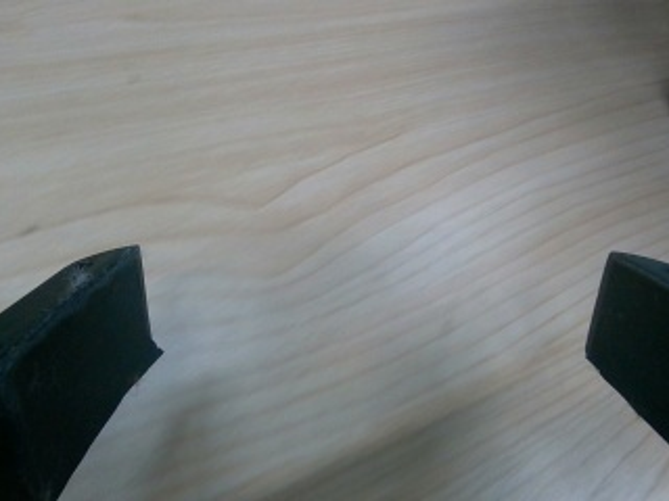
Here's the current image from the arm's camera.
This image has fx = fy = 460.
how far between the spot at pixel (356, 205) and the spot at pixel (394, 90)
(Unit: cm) About 6.0cm apart.
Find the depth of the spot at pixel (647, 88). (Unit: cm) About 19.7cm.
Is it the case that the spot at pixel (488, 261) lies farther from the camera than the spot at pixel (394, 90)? no
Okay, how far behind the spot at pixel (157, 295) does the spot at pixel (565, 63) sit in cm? 7.7cm more distance.
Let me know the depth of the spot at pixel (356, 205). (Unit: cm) Its depth is about 14.6cm.
